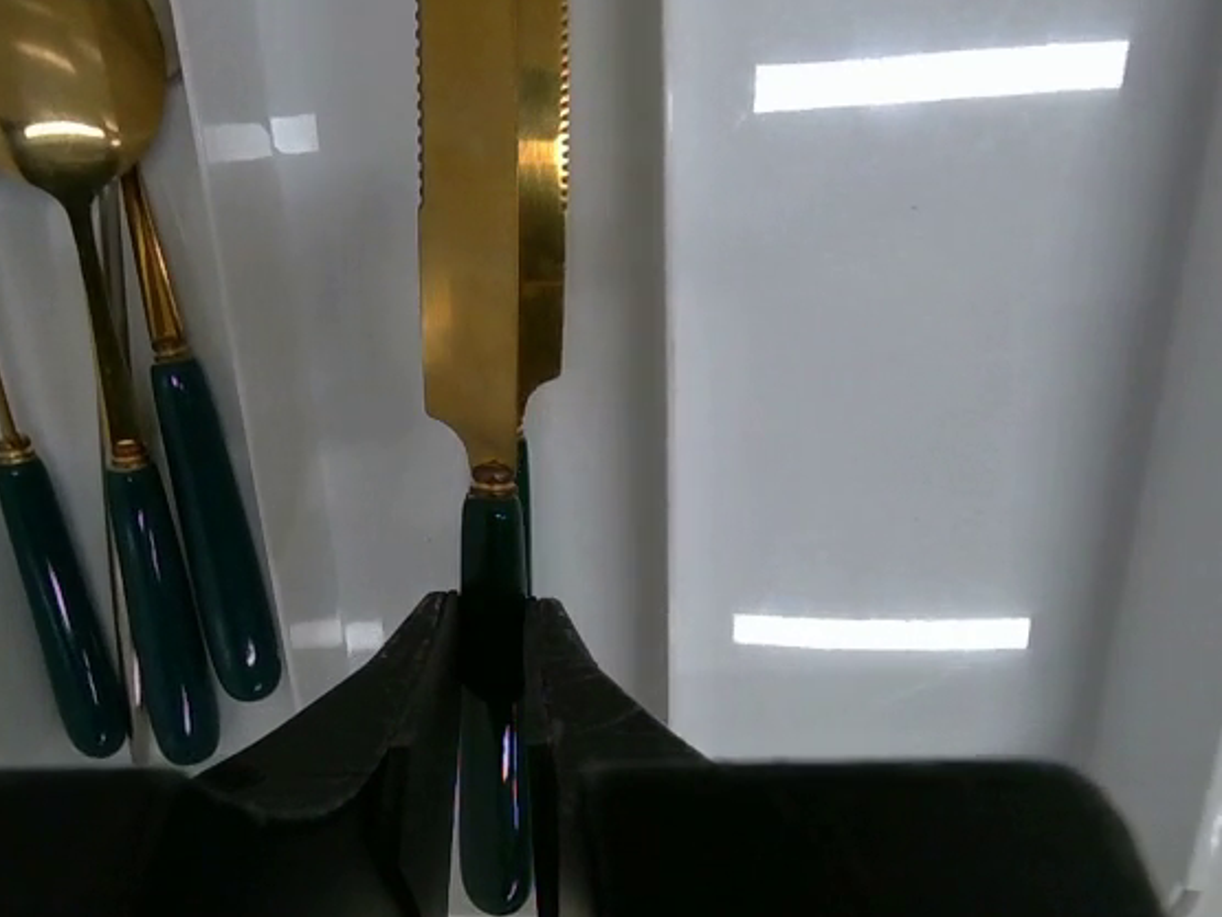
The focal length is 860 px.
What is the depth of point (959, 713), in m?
0.203
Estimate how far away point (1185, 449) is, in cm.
17.7
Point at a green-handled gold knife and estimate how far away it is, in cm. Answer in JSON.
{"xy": [491, 34], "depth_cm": 11.6}
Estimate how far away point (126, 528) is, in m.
0.189
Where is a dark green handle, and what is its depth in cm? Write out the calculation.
Position in the image: (238, 619)
Edges: (173, 362), (257, 699)
Size in pixels = √((257 − 173)² + (699 − 362)²) = 347 px
Actual size ≈ 7.9 cm
Distance from the camera = focal length × actual size ÷ size in pixels = 860 × 7.9 ÷ 347 = 19.6 cm
